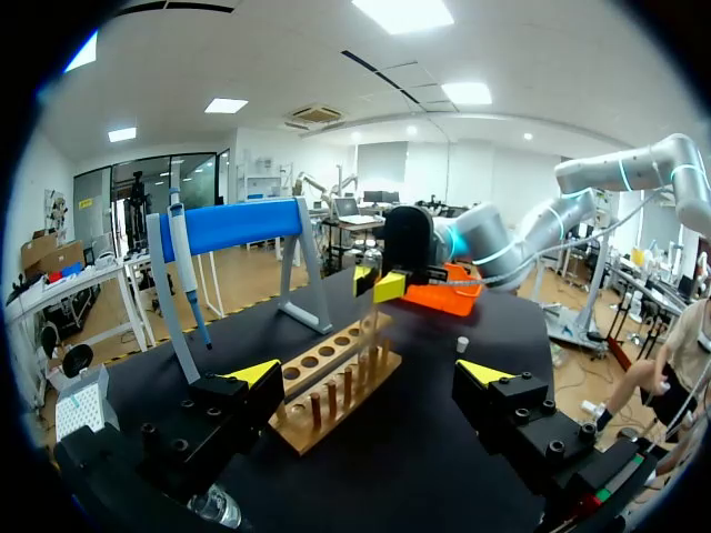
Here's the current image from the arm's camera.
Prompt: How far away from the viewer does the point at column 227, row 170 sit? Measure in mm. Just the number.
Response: 4386

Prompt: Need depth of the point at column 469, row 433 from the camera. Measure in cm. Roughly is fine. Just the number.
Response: 25

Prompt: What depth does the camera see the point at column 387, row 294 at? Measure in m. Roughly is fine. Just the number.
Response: 0.25

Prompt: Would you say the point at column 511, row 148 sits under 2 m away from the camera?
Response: Nope

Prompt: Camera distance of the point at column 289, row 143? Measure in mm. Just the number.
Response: 4495

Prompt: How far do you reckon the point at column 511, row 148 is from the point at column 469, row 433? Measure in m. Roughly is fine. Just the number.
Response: 5.40

